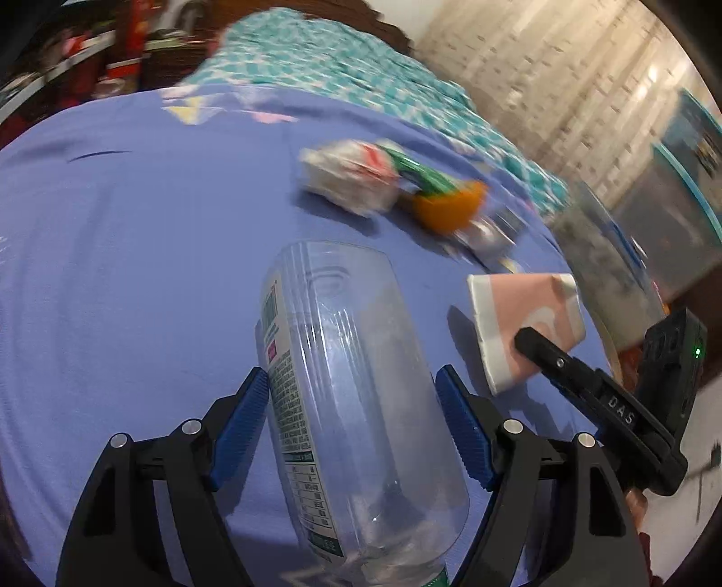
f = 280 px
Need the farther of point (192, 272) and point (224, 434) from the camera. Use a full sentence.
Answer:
Between point (192, 272) and point (224, 434), the one lying at greater depth is point (192, 272).
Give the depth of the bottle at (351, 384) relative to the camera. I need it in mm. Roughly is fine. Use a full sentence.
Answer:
From where the picture was taken, the bottle at (351, 384) is about 94mm away.
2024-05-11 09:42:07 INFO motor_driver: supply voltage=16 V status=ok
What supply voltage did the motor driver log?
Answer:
16 V
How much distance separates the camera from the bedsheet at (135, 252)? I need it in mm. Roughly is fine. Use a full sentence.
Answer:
The bedsheet at (135, 252) sits 140mm from the camera.
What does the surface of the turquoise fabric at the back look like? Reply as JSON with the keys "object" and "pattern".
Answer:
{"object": "turquoise fabric", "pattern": "mottled with white"}
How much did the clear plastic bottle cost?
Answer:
Can't tell from the photo.
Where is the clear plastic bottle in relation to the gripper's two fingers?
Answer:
The bottle is between the gripper's two fingers.
